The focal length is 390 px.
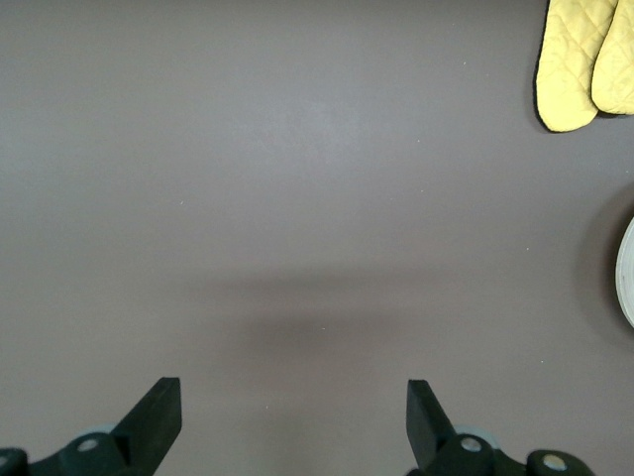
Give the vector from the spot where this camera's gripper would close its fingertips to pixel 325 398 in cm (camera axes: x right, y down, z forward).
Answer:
(1.9, 19.5, 47.0)

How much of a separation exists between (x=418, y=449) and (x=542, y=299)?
582 millimetres

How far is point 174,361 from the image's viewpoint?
2.048 feet

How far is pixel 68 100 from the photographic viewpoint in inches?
22.29

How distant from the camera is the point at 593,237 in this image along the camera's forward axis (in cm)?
59.8

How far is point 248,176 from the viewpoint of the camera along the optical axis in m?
0.583

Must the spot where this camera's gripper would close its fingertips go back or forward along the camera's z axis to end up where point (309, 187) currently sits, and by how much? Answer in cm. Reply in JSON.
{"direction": "forward", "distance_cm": 42.1}

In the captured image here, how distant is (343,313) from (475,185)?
28.5 cm

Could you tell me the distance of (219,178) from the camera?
583 millimetres

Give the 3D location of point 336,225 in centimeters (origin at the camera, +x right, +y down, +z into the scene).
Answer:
(2.5, -2.6, 59.3)

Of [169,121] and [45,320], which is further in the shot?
[45,320]

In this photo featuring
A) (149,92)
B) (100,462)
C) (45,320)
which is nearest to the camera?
(100,462)

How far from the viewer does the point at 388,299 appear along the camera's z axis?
2.002ft

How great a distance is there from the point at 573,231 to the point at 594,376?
0.249 meters

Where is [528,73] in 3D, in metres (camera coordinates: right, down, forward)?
(0.309, -0.249, 0.563)

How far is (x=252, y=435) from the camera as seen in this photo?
64.3 cm

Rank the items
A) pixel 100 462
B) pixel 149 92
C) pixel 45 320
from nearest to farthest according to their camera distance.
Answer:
pixel 100 462, pixel 149 92, pixel 45 320

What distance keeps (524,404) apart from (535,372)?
0.058 meters

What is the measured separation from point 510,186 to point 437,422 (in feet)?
1.817

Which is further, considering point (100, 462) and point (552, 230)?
point (552, 230)

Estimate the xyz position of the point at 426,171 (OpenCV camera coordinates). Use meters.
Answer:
(0.162, -0.108, 0.583)

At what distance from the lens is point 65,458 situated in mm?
99

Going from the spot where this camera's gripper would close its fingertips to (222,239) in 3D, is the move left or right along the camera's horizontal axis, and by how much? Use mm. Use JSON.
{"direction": "left", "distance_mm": 141}

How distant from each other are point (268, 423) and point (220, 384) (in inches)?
4.17

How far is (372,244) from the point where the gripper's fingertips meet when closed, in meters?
0.447

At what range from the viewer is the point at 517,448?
648 millimetres

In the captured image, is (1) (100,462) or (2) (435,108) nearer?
(1) (100,462)
